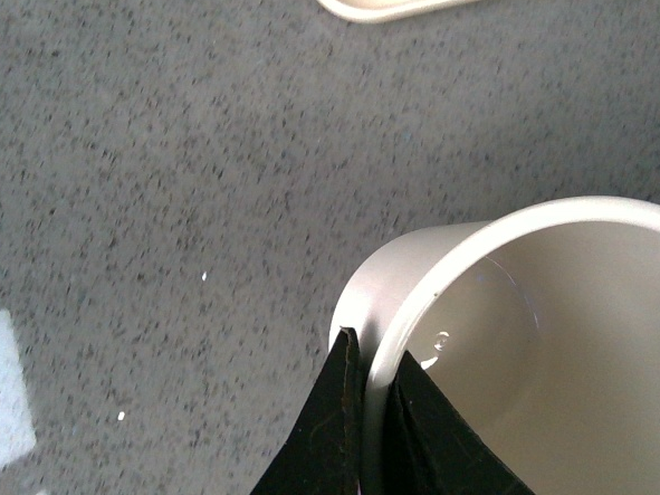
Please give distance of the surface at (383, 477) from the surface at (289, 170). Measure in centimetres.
roughly 15.9 centimetres

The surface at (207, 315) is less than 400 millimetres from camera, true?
yes

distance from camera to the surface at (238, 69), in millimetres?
roughly 220 millimetres

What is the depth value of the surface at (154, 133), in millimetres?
roughly 213 millimetres

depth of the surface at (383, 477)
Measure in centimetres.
roughly 7.9 centimetres

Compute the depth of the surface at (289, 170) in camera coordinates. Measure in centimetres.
roughly 21.4 centimetres

